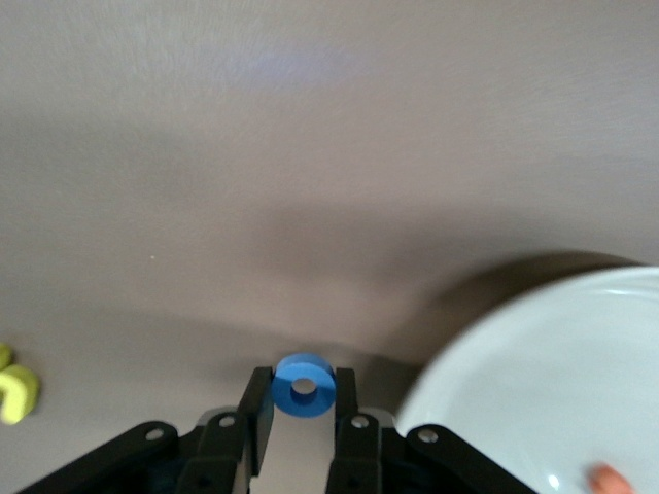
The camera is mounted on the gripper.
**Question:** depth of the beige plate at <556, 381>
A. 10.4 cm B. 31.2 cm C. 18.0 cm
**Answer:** C.

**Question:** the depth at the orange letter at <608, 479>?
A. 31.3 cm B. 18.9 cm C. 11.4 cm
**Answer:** B.

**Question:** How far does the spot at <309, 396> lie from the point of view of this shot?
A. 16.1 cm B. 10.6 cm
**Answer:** A.

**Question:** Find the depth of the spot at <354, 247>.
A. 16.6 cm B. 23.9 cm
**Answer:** A.

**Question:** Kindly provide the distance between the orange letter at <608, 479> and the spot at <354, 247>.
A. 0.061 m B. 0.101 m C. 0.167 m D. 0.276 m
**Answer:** C.

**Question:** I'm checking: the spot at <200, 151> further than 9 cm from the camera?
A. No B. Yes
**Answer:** B.

